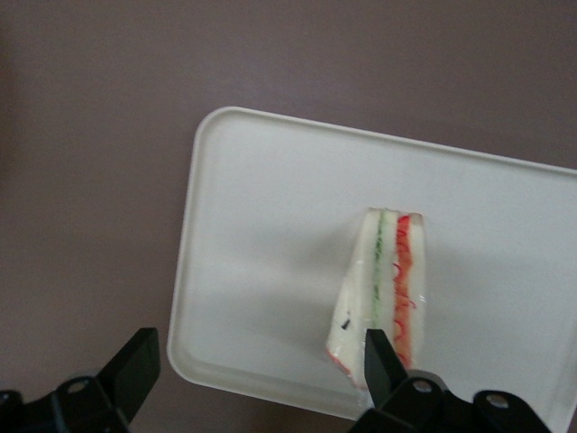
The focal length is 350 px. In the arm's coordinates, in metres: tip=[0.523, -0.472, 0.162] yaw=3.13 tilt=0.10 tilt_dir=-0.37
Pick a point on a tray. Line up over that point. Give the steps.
Tray: pixel (261, 234)
Going straight down, the gripper lands at: (293, 255)
Gap right in the image ≈ -0.029 m
Gap up in the image ≈ 0.020 m
Image right, in the arm's axes = (cos(yaw), sin(yaw)) = (cos(3.13), sin(3.13)) = (-1.000, 0.012)
Image up, in the arm's axes = (-sin(yaw), cos(yaw)) = (-0.012, -1.000)
Move = gap right × image right + gap up × image up = -0.029 × (-1.000, 0.012) + 0.020 × (-0.012, -1.000) = (0.029, -0.020) m
Target = tip + move = (0.523, -0.472) + (0.029, -0.020) = (0.552, -0.492) m
Length of the move = √(0.029² + (-0.020)²) = 0.035 m
Lined up before moving (within 0.02 m)? 0.035 ≥ 0.02, so no
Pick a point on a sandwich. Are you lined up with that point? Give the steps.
Sandwich: pixel (383, 290)
Going straight down, the gripper lands at: (293, 255)
Gap right in the image ≈ 0.074 m
Gap up in the image ≈ -0.017 m
Image right, in the arm's axes = (cos(yaw), sin(yaw)) = (cos(3.13), sin(3.13)) = (-1.000, 0.012)
Image up, in the arm's axes = (-sin(yaw), cos(yaw)) = (-0.012, -1.000)
Move = gap right × image right + gap up × image up = 0.074 × (-1.000, 0.012) + (-0.017) × (-0.012, -1.000) = (-0.074, 0.018) m
Target = tip + move = (0.523, -0.472) + (-0.074, 0.018) = (0.449, -0.454) m
Length of the move = √((-0.074)² + 0.018²) = 0.076 m
Lined up (within 0.02 m)? 0.076 ≥ 0.02, so no
